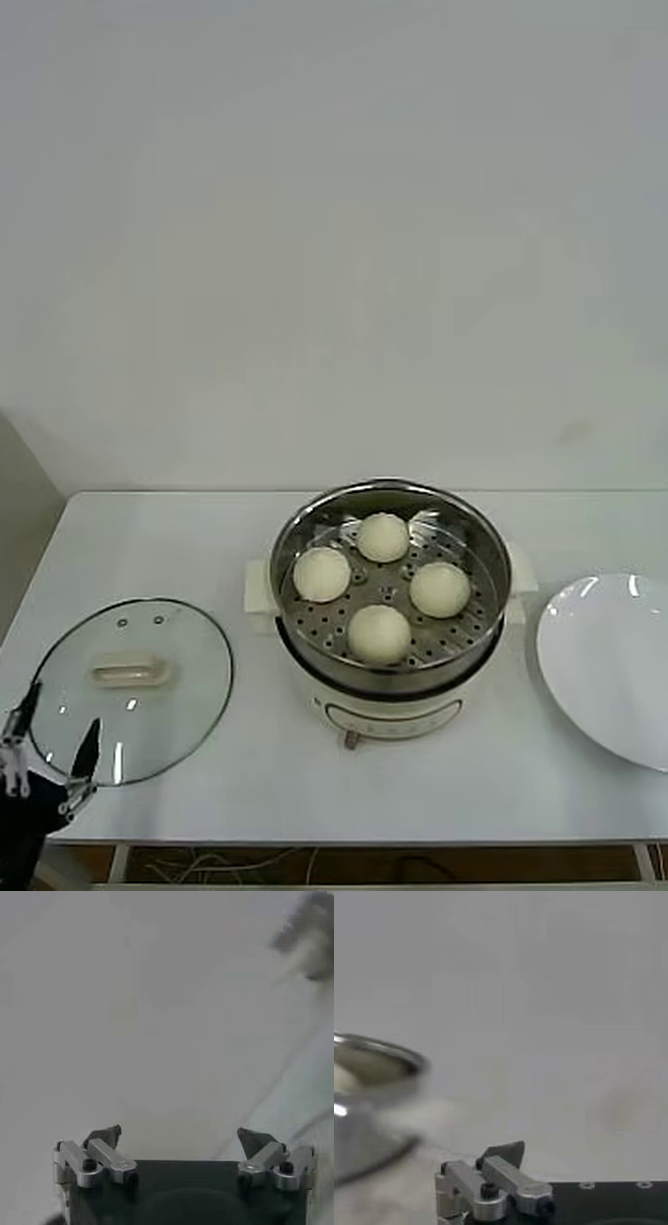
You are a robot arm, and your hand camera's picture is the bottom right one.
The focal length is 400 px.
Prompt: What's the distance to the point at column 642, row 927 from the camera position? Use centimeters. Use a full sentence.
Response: Seen from the camera, the point at column 642, row 927 lies at a depth of 62.7 cm.

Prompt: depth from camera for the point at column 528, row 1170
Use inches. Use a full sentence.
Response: In this image, the depth of the point at column 528, row 1170 is roughly 28.0 in.

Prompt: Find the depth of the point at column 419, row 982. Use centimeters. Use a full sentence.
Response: The camera is separated from the point at column 419, row 982 by 73.7 cm.

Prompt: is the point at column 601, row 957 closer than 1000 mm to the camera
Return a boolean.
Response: True

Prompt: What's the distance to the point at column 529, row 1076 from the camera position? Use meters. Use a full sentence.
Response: The z-distance from the camera to the point at column 529, row 1076 is 0.703 m.

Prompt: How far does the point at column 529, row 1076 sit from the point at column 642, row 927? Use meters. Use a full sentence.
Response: Between the point at column 642, row 927 and the point at column 529, row 1076, the distance is 0.320 m.

